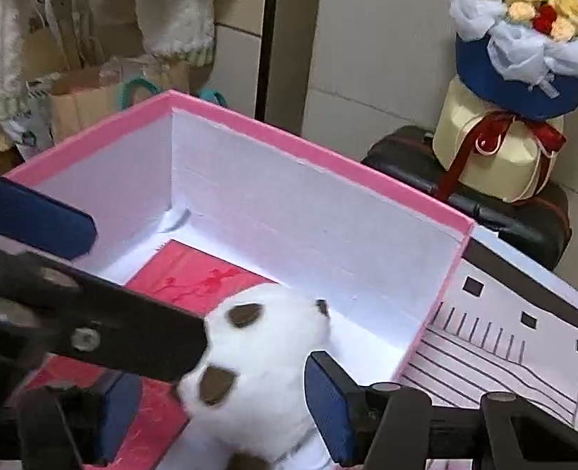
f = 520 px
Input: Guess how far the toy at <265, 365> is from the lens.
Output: ~22.7 centimeters.
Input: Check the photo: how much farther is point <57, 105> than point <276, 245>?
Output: ~70.0 centimeters.
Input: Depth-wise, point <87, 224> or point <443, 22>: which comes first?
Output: Point <87, 224>.
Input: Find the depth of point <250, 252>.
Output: ~35.5 centimeters.
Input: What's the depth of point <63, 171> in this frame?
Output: ~26.7 centimeters.
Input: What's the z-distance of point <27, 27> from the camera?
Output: ~88.3 centimeters.
